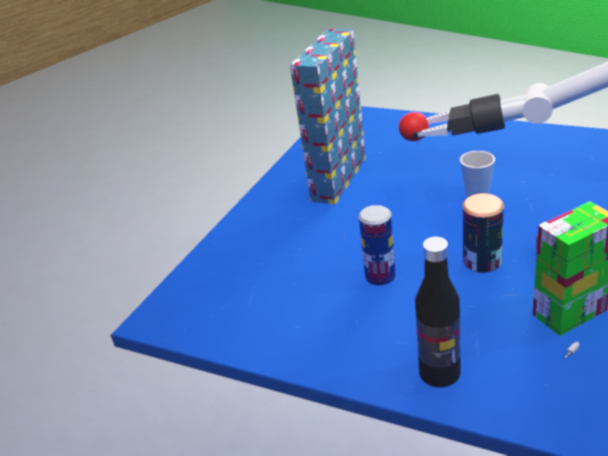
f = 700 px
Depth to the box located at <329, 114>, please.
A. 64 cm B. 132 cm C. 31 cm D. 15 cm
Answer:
B
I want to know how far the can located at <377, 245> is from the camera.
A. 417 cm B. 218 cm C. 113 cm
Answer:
C
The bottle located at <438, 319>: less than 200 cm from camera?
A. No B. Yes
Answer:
B
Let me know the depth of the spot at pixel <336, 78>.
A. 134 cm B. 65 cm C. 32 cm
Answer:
A
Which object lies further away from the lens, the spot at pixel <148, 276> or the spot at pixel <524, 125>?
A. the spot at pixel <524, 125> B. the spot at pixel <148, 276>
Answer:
B
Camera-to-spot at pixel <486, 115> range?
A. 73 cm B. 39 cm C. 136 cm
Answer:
C
